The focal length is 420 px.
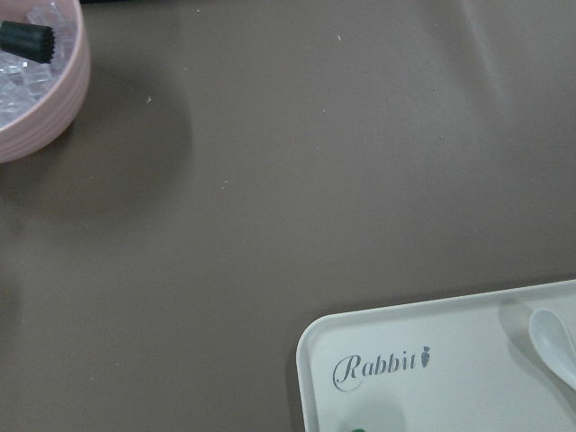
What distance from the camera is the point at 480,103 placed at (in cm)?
44.4

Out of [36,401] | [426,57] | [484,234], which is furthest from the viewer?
[426,57]

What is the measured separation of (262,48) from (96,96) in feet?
0.591

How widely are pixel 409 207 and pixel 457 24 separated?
0.235 meters

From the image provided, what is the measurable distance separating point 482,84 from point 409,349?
293mm

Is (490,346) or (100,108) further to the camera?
(100,108)

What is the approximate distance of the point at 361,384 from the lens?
0.351m

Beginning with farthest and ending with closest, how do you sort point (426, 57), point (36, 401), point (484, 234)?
point (426, 57) > point (484, 234) > point (36, 401)

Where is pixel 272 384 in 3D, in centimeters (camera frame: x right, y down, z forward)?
(-1.4, 13.9, 35.0)

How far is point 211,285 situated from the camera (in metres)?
0.373

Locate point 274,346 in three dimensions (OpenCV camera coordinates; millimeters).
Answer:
(-12, 110, 360)

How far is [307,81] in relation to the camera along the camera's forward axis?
0.443m

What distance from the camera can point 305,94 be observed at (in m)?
0.438

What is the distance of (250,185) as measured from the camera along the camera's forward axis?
404mm

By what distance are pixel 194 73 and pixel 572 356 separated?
45.0cm

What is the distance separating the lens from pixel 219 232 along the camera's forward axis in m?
0.389

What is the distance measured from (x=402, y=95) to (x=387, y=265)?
0.184m

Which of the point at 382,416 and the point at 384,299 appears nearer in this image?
the point at 382,416

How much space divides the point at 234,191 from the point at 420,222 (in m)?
0.181

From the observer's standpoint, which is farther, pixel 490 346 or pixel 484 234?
pixel 484 234

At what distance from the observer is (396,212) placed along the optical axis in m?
0.402

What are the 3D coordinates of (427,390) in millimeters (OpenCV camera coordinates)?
(117, 145, 353)

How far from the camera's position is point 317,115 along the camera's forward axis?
1.414ft
